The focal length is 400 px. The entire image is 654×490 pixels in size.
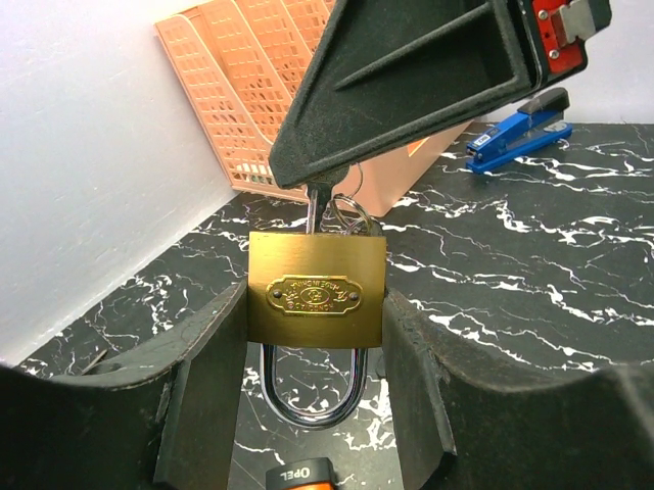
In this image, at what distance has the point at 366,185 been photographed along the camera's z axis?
1.612 feet

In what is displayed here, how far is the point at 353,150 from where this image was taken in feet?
0.421

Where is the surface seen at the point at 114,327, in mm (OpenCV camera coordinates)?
(-253, 98, 492)

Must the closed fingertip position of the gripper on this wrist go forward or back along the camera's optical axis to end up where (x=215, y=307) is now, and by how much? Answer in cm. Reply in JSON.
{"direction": "back", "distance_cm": 2.9}

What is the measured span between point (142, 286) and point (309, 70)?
0.494 m

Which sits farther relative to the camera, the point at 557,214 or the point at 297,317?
the point at 557,214

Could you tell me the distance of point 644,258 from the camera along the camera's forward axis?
34.6 centimetres

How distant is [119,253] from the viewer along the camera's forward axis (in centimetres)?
57.4

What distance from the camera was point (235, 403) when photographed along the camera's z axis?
0.130 meters

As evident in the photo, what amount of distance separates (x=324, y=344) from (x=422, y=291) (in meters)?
0.274

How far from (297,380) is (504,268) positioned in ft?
0.728

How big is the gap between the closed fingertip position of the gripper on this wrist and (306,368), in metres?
0.230

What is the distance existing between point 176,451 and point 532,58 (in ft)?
0.417

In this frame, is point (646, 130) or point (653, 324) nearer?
point (653, 324)

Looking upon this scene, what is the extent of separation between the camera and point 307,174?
0.133m

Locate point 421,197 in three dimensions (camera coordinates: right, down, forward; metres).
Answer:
(0.132, -0.065, 0.520)

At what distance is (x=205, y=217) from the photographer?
65.1 centimetres

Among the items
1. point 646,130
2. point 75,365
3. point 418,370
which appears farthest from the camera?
point 646,130

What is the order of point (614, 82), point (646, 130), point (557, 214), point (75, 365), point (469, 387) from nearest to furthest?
point (469, 387) → point (557, 214) → point (75, 365) → point (646, 130) → point (614, 82)

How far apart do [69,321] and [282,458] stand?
38.6cm

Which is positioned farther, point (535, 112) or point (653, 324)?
point (535, 112)

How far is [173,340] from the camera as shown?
0.308ft

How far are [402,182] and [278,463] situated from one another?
0.365 metres

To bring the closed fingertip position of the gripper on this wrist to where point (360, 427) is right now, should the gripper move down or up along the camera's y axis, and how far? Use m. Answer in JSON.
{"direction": "down", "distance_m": 0.117}

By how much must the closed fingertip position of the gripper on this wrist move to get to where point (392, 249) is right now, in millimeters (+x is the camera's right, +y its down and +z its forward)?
(85, -17, 306)

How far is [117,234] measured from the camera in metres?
0.568

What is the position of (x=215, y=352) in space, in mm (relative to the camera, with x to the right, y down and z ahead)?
(-27, 27, 105)
